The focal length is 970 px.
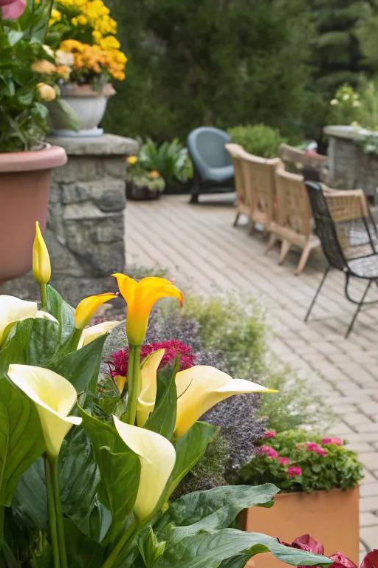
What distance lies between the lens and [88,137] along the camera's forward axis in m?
5.25

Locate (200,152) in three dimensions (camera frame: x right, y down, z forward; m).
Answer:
(0.14, -1.62, 12.26)

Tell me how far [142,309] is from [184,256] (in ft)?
24.9

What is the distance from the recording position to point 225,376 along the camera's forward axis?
1442mm

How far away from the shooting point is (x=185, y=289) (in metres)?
5.49

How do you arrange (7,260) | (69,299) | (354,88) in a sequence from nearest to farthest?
(7,260) < (69,299) < (354,88)

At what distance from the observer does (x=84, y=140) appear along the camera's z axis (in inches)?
202

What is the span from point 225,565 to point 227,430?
1.09 meters

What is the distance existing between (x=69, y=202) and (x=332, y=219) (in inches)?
95.1

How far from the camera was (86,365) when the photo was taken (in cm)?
143

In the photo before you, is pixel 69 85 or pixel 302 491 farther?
pixel 69 85

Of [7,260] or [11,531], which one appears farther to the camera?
[7,260]

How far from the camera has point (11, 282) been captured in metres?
4.85

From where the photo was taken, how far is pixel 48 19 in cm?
332

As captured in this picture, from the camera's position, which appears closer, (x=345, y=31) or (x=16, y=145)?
(x=16, y=145)

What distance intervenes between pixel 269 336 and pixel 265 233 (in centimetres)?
407

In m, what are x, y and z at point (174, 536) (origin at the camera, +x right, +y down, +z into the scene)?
(-0.02, 0.39, 1.45)

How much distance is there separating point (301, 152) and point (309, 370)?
515 centimetres

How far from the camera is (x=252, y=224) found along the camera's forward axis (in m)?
10.1

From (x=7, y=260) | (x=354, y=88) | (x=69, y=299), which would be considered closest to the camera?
(x=7, y=260)

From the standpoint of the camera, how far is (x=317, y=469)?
268 cm

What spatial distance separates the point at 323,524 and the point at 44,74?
5.96 feet

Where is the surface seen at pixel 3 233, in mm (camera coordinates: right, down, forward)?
(-610, -165, 3200)
